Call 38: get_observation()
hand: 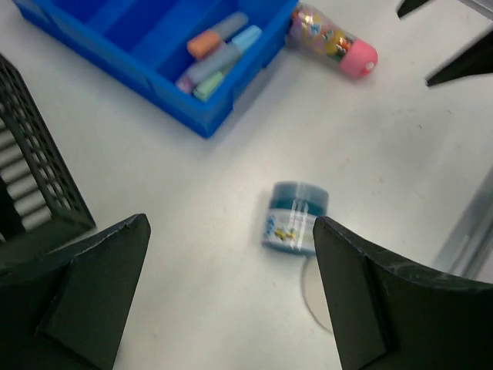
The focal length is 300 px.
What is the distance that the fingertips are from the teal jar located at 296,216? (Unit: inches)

6.6in

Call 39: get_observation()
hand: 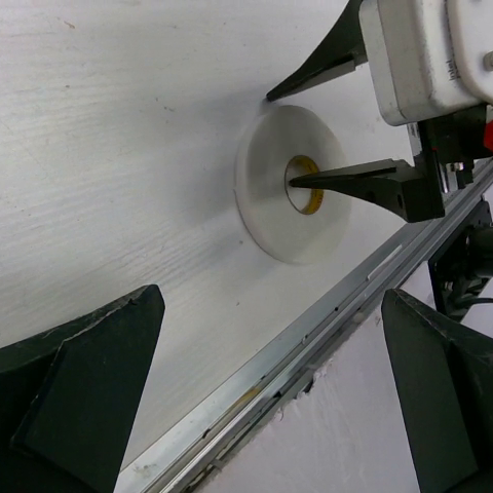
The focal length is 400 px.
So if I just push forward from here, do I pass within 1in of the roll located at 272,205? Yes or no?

no

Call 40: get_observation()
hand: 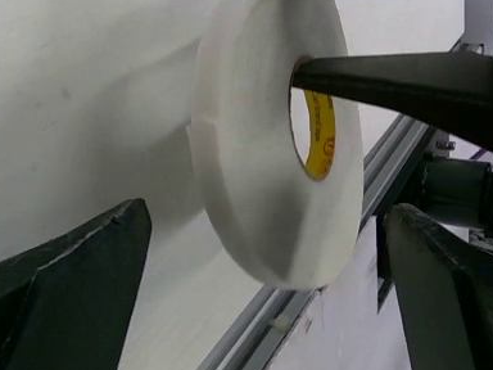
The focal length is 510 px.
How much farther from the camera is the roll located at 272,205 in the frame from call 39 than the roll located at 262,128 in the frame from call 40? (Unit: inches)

5.1in

